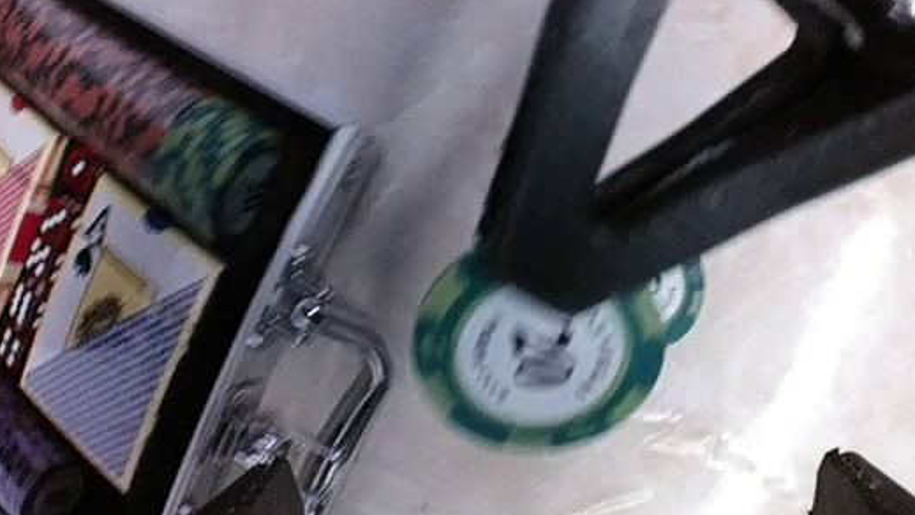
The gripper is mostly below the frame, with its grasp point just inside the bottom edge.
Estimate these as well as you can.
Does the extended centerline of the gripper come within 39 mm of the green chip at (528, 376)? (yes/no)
yes
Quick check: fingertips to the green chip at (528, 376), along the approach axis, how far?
Estimated 10 mm.
